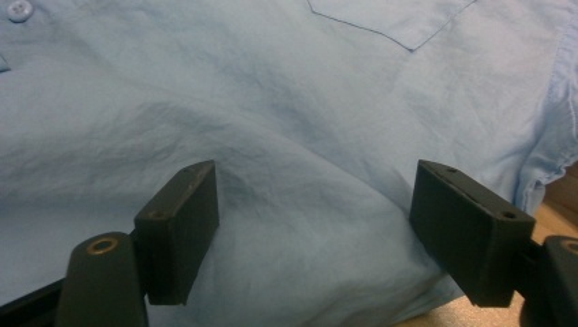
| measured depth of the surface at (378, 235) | 0.095 metres |
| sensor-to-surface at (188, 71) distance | 0.130 metres |
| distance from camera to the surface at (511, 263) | 0.068 metres |
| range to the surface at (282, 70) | 0.126 metres |
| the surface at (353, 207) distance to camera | 0.099 metres |
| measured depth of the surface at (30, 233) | 0.093 metres |
